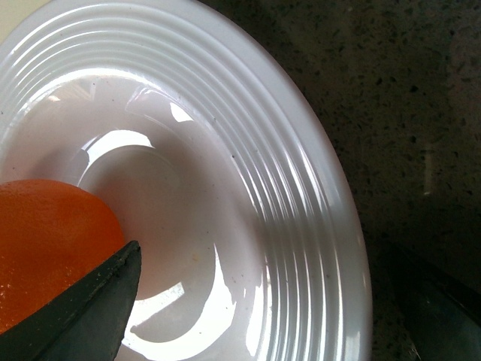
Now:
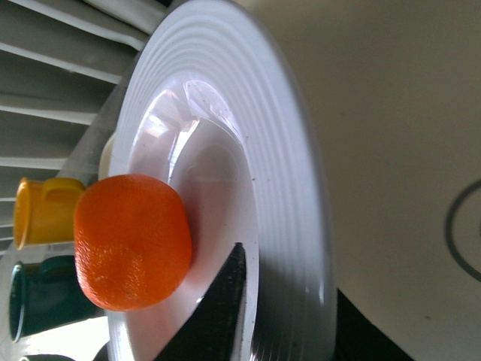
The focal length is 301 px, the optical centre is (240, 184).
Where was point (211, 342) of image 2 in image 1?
on the gripper
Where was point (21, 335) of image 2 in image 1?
out of view
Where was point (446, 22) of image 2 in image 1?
out of view
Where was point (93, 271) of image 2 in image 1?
out of view
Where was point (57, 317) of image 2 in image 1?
out of view
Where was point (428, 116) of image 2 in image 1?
out of view
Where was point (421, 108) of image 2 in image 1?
out of view
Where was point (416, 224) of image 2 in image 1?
out of view
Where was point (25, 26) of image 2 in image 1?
out of view
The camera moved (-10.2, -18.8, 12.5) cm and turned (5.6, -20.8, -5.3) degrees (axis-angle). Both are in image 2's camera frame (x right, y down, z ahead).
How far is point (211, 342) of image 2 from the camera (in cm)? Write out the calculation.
Same point in image 1: it moves with the camera, so can't triangulate
Depth by eye ≈ 6.0 cm
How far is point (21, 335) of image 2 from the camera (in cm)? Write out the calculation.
Same point in image 1: out of view, so can't triangulate
Depth by eye ≈ 27.9 cm
